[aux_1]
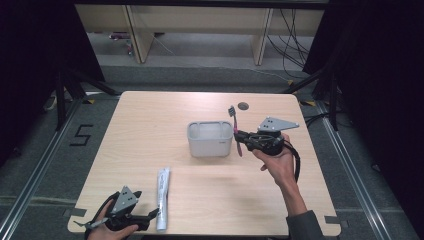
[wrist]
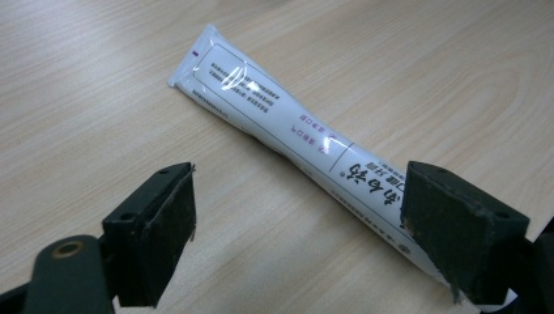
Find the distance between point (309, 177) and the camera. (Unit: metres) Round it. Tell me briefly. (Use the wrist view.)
I'd say 0.15 meters.
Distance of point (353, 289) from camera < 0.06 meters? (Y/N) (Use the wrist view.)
N
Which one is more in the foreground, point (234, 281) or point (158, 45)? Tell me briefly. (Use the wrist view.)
The nearer one is point (234, 281).
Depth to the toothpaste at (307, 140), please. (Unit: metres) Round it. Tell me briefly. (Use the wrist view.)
The camera is 0.13 meters from the toothpaste at (307, 140).
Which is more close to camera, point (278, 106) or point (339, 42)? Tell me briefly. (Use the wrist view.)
Point (278, 106) is the nearer one.
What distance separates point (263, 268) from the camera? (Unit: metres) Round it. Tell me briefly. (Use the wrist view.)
That's 0.12 meters.
